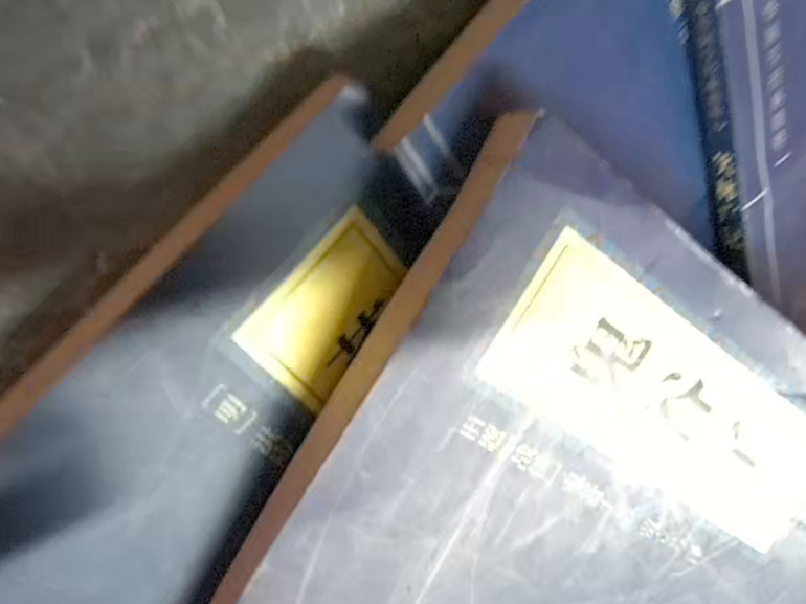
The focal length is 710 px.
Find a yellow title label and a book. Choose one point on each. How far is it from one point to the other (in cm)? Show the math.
Yellow title label: at (597, 356), depth ≈ 12.4 cm
Book: at (46, 556), depth ≈ 10.8 cm
Difference in the image plane ≈ 9.1 cm
Depth difference = 12.4 - 10.8 = 1.6 cm
Distance = √(difference in the image plane² + depth difference²) = √(9.1² + 1.6²) = 9.2 cm
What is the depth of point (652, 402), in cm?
13.1
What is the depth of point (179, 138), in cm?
11.4
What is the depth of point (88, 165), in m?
0.108
